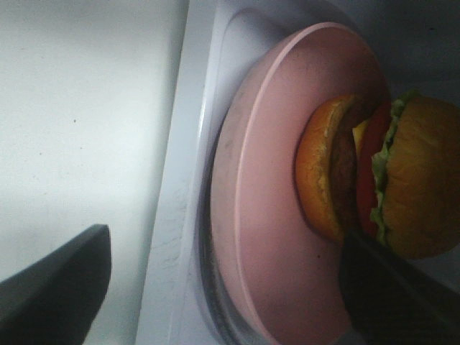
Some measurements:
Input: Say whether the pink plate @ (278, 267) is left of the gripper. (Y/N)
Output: N
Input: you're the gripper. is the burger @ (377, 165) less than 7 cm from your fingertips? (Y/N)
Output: N
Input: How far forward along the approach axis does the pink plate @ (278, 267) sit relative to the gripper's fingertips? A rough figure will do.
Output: 3 in
